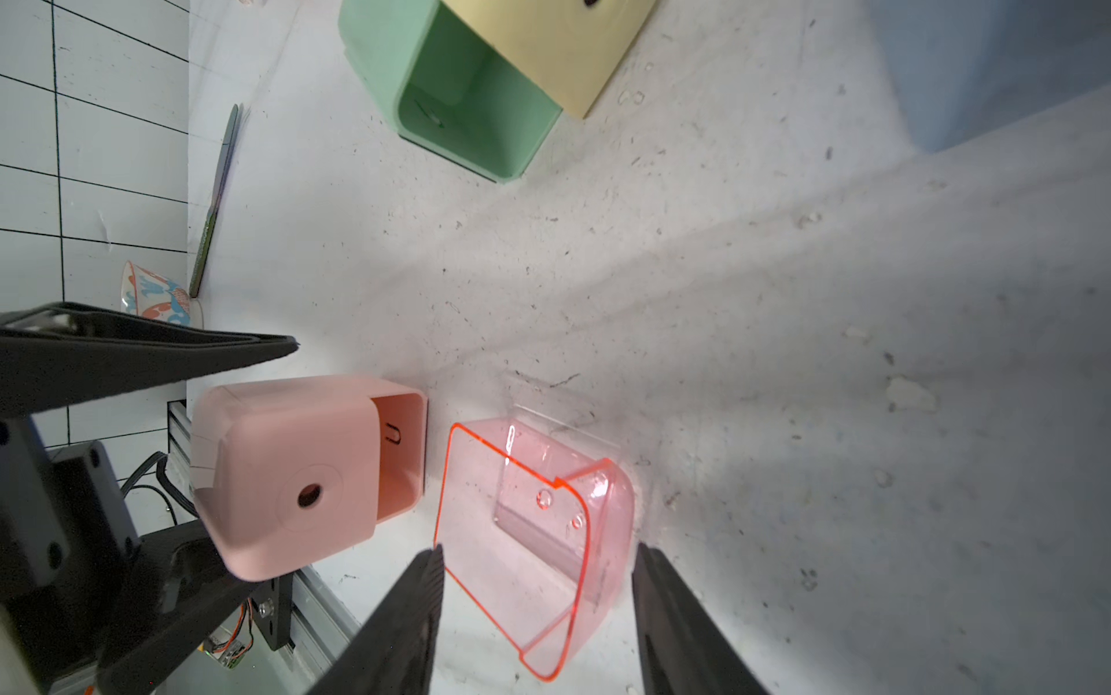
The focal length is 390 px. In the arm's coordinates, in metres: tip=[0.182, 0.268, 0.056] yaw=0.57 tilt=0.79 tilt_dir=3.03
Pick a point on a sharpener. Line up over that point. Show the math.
Sharpener: pixel (288, 476)
Going straight down, the gripper lands at: (619, 514)
Gap right in the image ≈ -0.092 m
Gap up in the image ≈ 0.008 m
Image right, in the arm's axes = (cos(yaw), sin(yaw)) = (cos(0.57), sin(0.57)) = (0.842, 0.540)
Image up, in the arm's axes = (-sin(yaw), cos(yaw)) = (-0.540, 0.842)
Move = gap right × image right + gap up × image up = -0.092 × (0.842, 0.540) + 0.008 × (-0.540, 0.842) = (-0.082, -0.043) m
New position = tip + move = (0.182, 0.268) + (-0.082, -0.043) = (0.100, 0.225) m
Length of the move = √((-0.082)² + (-0.043)²) = 0.093 m
Already lined up (within 0.02 m)? 0.093 ≥ 0.02, so no
